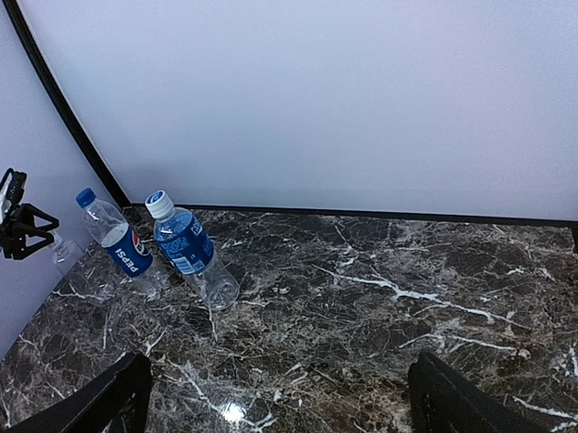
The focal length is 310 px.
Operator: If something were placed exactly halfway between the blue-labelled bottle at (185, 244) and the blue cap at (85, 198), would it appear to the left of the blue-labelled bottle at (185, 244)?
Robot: Yes
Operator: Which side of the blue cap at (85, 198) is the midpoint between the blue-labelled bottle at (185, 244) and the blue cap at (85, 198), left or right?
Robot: Right
